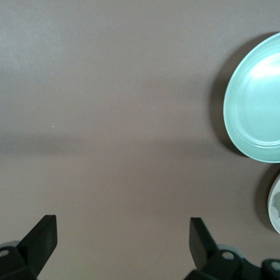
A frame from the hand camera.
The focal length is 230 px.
<question>my fingertips and the mint-green plate at x=276, y=99, less than 0.47 m apart? (Y/N)</question>
<answer>Y</answer>
